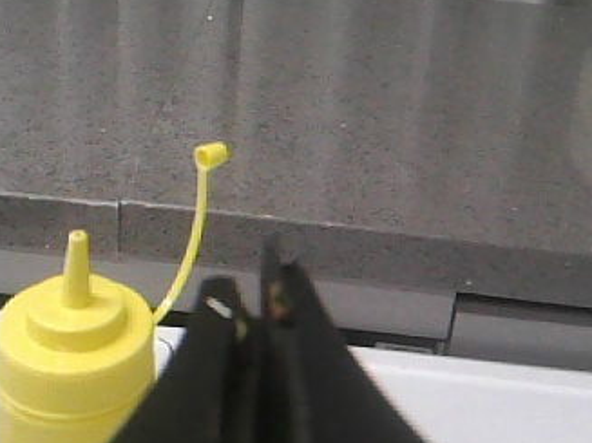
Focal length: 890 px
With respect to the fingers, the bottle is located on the left.
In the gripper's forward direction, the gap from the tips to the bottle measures 17.8 cm.
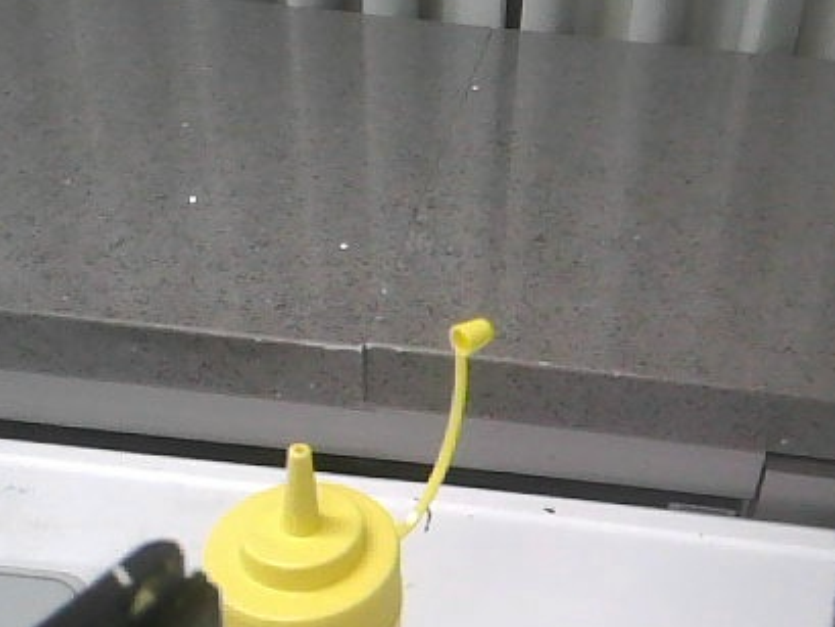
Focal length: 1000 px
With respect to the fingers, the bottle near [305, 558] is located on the left.
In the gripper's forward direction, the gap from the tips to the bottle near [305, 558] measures 15.2 cm.
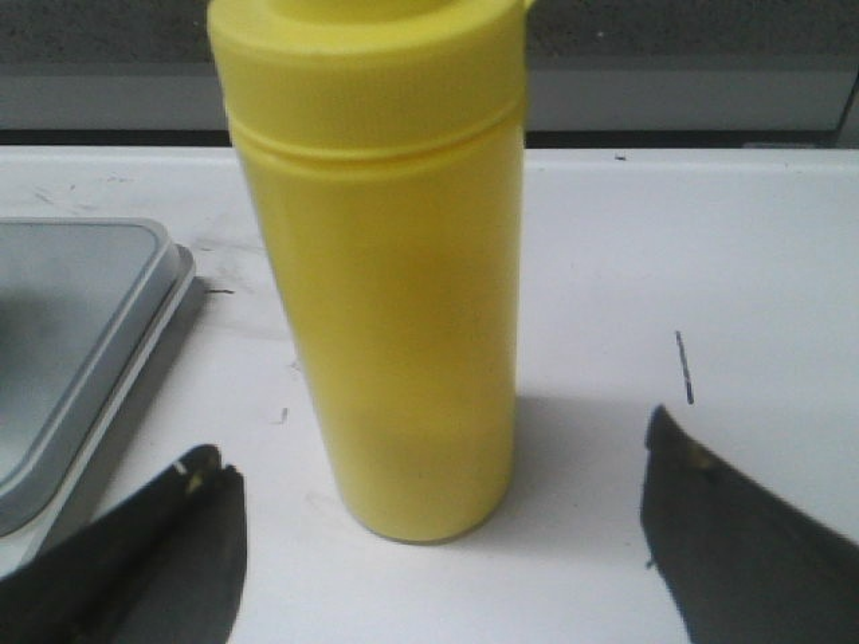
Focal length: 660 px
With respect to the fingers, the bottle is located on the left.
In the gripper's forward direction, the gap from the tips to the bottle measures 1.8 cm.
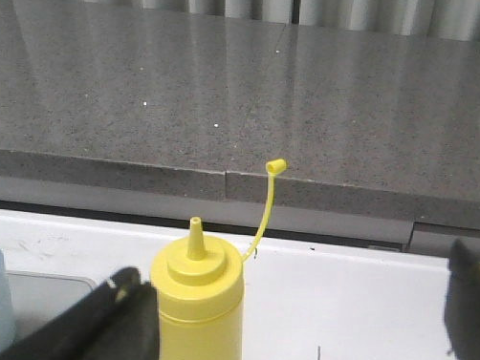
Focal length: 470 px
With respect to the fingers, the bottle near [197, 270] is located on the left.
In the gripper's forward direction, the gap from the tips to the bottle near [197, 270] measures 15.3 cm.
